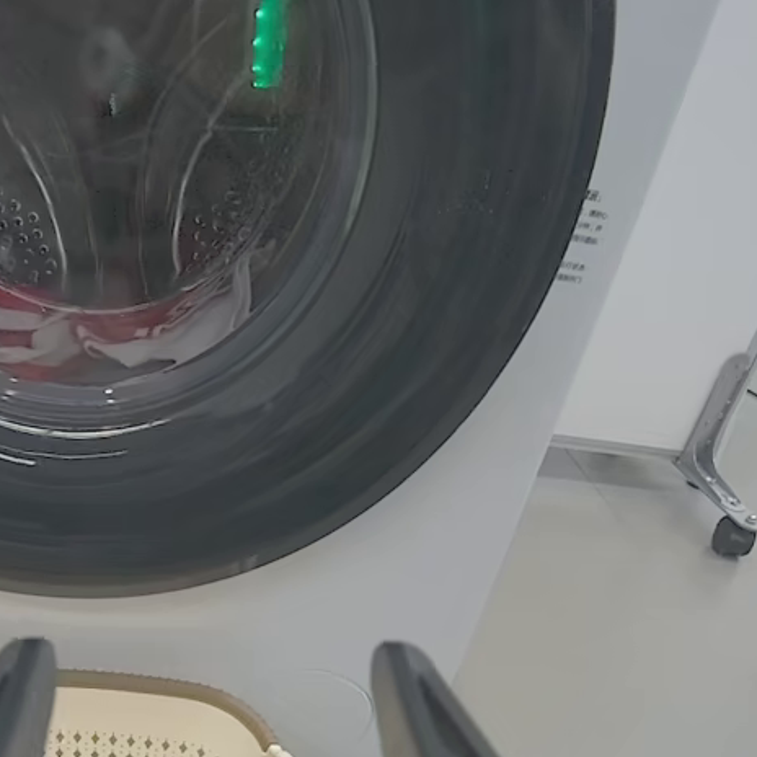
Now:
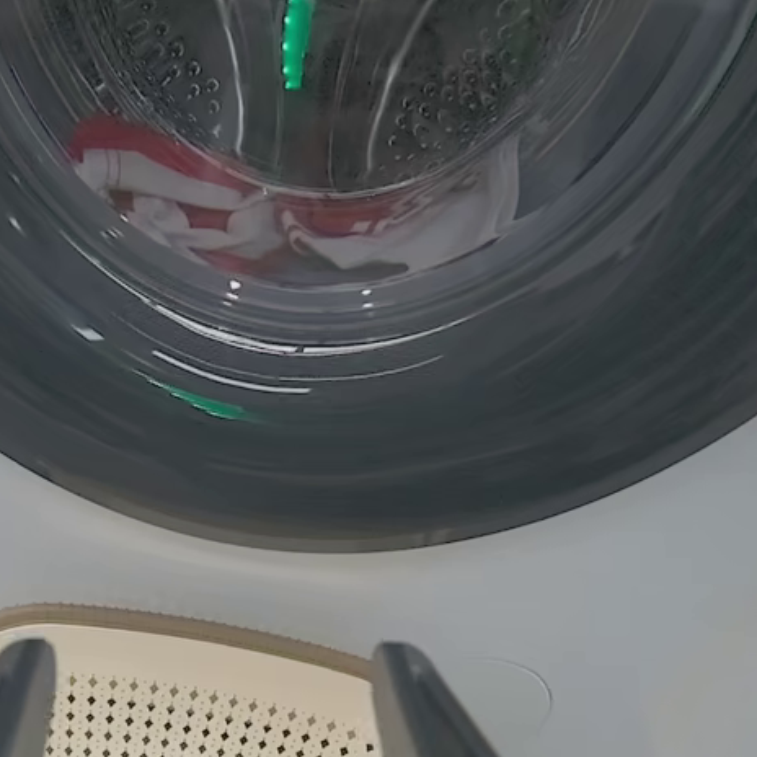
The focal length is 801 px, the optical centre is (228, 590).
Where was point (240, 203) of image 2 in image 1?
[40, 323]
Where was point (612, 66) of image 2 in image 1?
[298, 198]
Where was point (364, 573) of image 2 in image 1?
[190, 611]
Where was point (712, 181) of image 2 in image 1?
[371, 278]
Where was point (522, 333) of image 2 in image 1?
[263, 402]
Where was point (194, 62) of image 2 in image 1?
out of view
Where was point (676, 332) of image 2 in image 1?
[370, 389]
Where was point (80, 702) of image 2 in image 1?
out of view
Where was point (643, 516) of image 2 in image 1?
[402, 534]
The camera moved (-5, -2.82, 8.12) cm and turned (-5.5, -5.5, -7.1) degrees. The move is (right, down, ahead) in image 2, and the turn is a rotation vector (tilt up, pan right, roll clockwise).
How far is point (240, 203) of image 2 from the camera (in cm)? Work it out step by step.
In image 1: (40, 323)
Lens distortion: small
Without the rotation = (40, 323) rotated by (5.5, 5.5, 7.1) degrees = (154, 222)
Parallax in x = 154 − 240 = -86 px
Pixels from centre = 154 − 228 = -74 px
Depth = (focal length × move right − pixels from centre × move ahead) ÷ parallax = (801 × (-5) − (-74) × 8.12) ÷ (-86) = (-4005 − (-600.88)) ÷ (-86) = -3404.12 ÷ (-86) = 39.6 cm
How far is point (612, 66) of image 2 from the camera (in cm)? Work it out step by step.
In image 1: (298, 198)
Lens distortion: too large to triangulate
Depth by eye ≈ 31.5 cm
